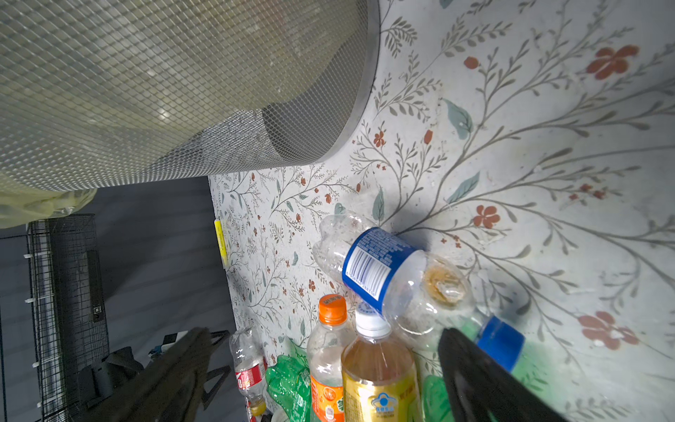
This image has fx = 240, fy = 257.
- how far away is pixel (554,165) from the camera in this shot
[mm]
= 132
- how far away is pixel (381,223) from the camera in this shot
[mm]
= 232
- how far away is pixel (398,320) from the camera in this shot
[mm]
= 155
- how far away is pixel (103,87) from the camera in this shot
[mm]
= 115
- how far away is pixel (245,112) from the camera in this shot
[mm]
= 171
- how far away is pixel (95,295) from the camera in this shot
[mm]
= 472
